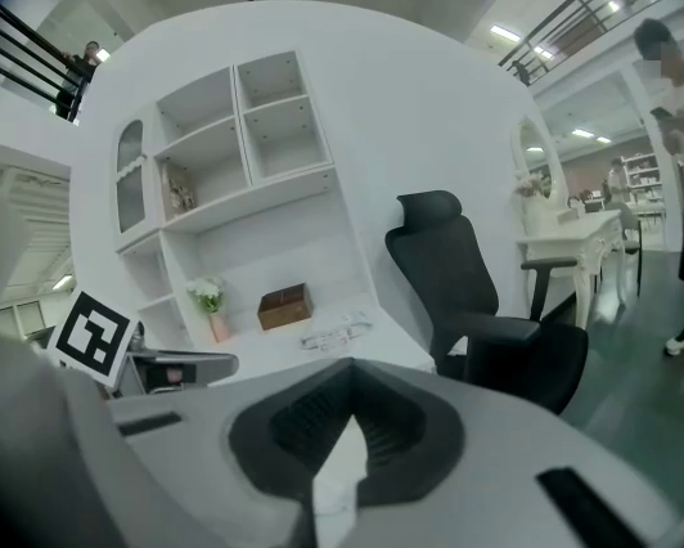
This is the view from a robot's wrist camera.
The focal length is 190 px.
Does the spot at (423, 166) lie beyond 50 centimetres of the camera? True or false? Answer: true
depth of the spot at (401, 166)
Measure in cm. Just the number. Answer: 81.6
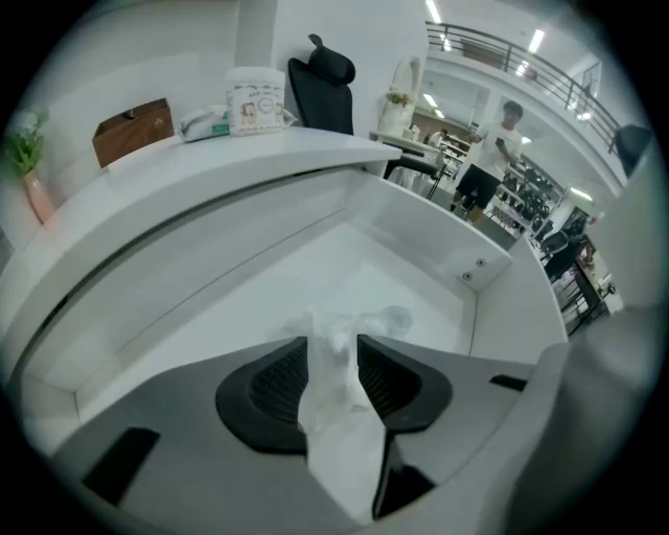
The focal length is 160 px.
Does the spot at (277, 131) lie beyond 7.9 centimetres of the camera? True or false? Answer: true
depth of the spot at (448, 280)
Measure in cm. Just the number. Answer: 20.6
